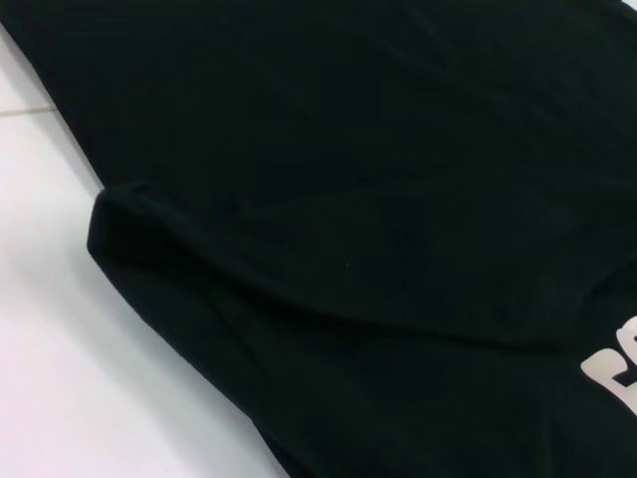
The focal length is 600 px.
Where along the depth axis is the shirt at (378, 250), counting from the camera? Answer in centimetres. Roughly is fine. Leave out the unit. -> 30
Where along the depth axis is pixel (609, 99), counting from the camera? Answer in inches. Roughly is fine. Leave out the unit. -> 18
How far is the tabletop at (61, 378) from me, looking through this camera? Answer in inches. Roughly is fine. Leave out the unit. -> 8
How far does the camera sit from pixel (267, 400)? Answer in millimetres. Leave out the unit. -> 233
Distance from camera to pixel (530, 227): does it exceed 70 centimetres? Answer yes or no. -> No
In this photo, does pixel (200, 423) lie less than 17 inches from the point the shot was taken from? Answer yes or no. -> Yes
